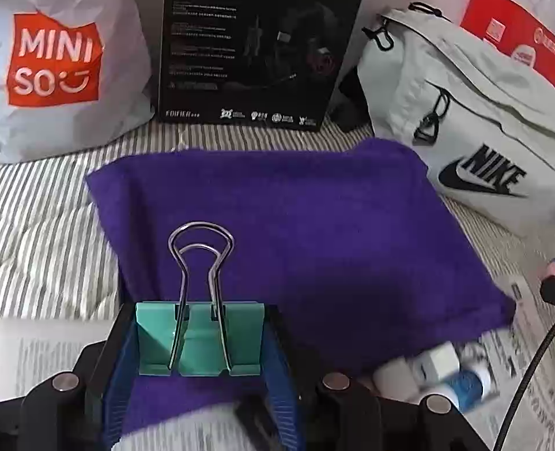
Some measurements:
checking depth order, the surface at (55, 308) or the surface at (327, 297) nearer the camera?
the surface at (55, 308)
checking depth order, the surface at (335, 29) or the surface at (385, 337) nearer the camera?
the surface at (385, 337)
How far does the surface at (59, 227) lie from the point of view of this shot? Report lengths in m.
~0.267 m
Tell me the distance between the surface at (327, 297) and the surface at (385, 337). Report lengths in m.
~0.061 m
